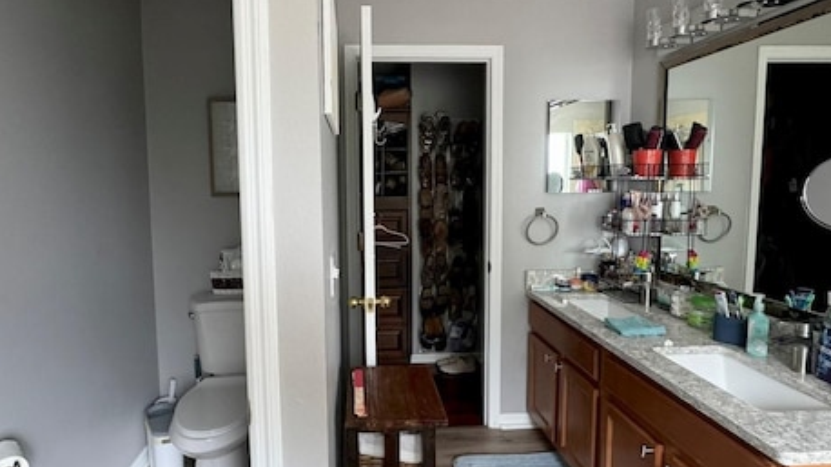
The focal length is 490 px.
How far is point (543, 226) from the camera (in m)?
2.68
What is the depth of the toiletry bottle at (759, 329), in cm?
167.8
